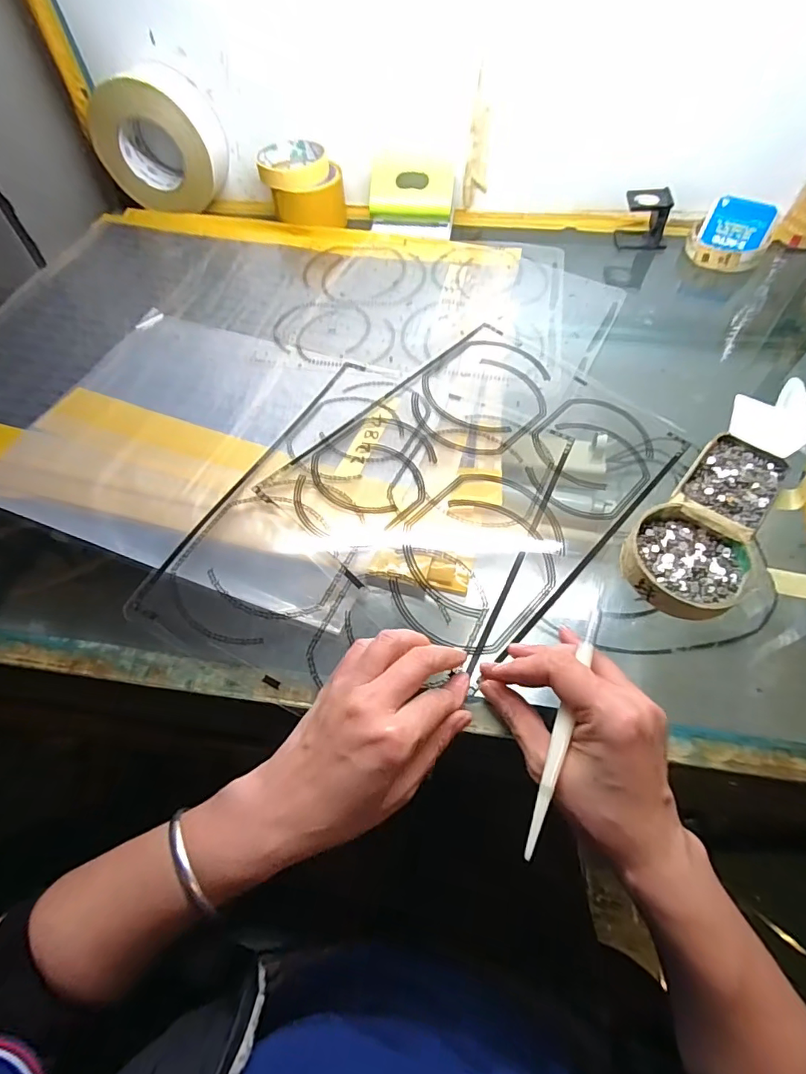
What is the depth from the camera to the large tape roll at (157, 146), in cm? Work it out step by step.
Opposite edges: (157, 63), (157, 211)
Physical size parallel to the image plane ~ 18.1 cm
Apparent size = 211 - 63 = 148 px
Focal length ~ 500 px
Distance = focal length * physical size / apparent size = 500 * 18.1 / 148 = 61.1 cm
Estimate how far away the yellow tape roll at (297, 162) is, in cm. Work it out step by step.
Opposite edges: (256, 164), (330, 164)
Physical size parallel to the image plane ~ 9.0 cm
Apparent size = 330 - 256 = 74 px
Distance = focal length * physical size / apparent size = 500 * 9.0 / 74 = 60.8 cm
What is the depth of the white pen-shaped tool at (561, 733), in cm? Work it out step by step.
Opposite edges: (595, 607), (527, 861)
Physical size parallel to the image plane ~ 14.3 cm
Apparent size = sqrt((595 - 527)**2 + (861 - 607)**2) = 263 px
Distance = focal length * physical size / apparent size = 500 * 14.3 / 263 = 27.2 cm
